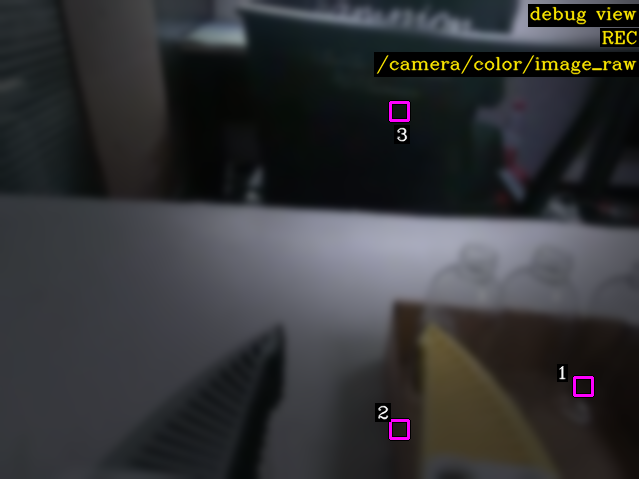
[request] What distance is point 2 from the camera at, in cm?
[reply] approx. 23.9 centimeters
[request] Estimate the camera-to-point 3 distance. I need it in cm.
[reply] approx. 58.5 centimeters
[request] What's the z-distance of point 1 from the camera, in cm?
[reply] approx. 30.2 centimeters
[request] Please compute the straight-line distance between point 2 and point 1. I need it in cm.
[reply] approx. 14.9 centimeters
